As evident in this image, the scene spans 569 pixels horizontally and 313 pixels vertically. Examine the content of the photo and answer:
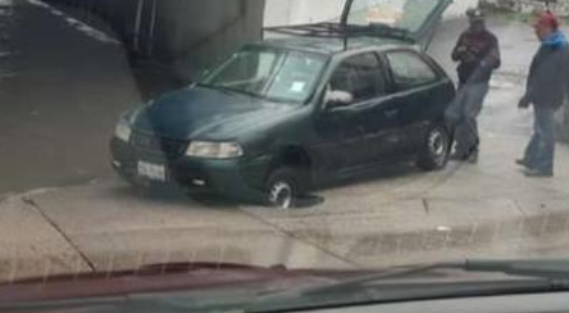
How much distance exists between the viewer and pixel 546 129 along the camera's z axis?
6.84 metres

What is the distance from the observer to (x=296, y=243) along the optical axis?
17.6ft

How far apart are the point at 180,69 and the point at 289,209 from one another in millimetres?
1743

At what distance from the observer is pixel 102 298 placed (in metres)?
3.16

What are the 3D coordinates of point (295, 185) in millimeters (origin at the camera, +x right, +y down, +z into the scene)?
(55, 150, 5849)

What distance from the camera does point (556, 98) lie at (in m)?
6.73

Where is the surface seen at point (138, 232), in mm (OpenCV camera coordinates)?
(-682, 354, 5214)

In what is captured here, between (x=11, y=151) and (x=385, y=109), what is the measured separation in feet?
7.10

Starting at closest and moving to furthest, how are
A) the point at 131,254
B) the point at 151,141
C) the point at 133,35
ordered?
the point at 131,254 < the point at 151,141 < the point at 133,35

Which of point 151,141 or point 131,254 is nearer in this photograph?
point 131,254

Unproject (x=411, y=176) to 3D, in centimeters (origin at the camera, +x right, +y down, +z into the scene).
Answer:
(71, 11, 629)

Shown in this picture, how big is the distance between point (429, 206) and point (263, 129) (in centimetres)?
102

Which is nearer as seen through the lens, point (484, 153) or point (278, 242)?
point (278, 242)

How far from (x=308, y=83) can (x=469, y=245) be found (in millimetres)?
1213

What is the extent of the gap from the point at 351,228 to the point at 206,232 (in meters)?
0.83

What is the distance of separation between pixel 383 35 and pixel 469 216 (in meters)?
1.25

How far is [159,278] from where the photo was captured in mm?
3561

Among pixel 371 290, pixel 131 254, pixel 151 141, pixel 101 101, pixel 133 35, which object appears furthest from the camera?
pixel 133 35

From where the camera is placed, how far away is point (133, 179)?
5.70m

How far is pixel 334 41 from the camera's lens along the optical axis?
6386 mm

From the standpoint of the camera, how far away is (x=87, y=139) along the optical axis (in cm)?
651

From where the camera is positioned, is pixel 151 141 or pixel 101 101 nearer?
pixel 151 141

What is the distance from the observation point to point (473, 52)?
671 centimetres
